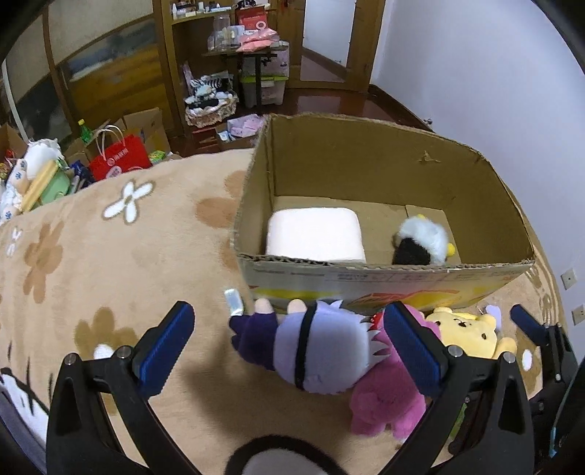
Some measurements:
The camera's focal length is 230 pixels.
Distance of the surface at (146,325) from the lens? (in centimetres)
17.9 centimetres

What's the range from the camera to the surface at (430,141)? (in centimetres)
18.3 centimetres

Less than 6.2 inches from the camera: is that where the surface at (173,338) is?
Yes

